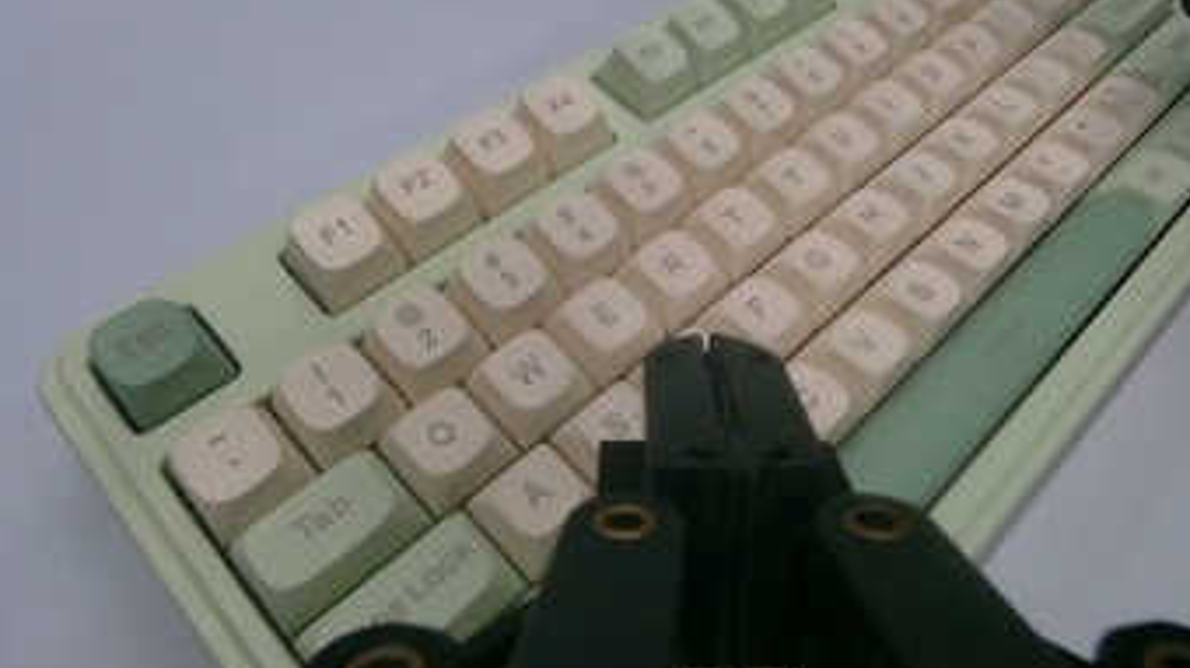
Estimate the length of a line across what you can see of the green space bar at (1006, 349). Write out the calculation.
True span: about 1.7 cm
Edge pixels: (972, 316), (1034, 377)
Apparent span = sqrt((1034 - 972)^2 + (377 - 316)^2) = 87 px
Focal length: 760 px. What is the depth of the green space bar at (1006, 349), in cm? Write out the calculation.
Distance = focal length * true span / apparent span = 760 * 1.7 / 87 = 14.9 cm
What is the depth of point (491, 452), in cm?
13.1
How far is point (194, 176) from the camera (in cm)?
20.6
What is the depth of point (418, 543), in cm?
12.2
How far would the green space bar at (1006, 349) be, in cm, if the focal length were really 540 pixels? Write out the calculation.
Distance = focal length * true span / apparent span = 540 * 1.7 / 87 = 10.6 cm
